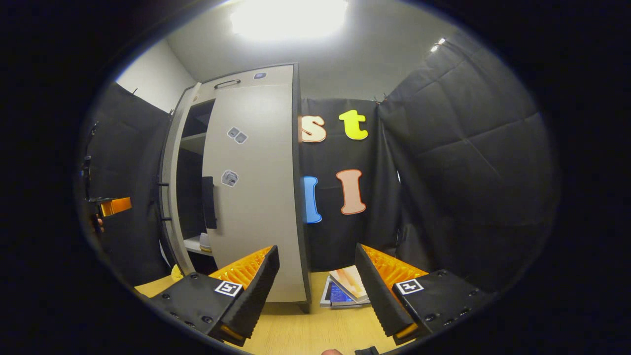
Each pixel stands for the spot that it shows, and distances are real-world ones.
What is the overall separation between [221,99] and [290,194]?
399mm

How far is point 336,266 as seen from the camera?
95.8cm

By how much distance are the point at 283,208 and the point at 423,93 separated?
36.42 inches

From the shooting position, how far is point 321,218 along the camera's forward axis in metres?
0.98

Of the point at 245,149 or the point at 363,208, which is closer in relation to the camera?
the point at 245,149

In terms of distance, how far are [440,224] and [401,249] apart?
41.1 centimetres

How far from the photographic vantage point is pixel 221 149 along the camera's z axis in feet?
1.15

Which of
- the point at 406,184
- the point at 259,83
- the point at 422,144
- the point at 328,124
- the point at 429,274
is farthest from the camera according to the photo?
the point at 328,124

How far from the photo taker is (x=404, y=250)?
83.4 centimetres

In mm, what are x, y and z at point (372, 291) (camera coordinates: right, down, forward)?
(40, 89, 81)

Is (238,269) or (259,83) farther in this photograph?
(259,83)

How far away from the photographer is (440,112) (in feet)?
1.61

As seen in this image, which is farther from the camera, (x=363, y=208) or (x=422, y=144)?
(x=363, y=208)

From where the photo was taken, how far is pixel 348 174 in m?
1.03

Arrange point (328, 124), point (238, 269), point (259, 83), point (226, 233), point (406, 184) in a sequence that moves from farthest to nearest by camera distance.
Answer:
point (328, 124) → point (406, 184) → point (259, 83) → point (226, 233) → point (238, 269)

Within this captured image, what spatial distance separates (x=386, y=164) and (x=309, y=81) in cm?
102.1

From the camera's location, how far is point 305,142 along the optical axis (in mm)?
1037

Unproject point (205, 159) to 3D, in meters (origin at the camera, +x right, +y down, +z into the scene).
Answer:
(-0.292, -0.067, 0.334)

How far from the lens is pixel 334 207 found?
996 millimetres

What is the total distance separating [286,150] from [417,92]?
845 mm

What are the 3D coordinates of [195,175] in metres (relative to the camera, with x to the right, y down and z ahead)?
(-0.563, -0.030, 0.572)

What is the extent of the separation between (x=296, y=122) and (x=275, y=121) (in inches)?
2.32

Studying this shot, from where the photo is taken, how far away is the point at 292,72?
442 millimetres
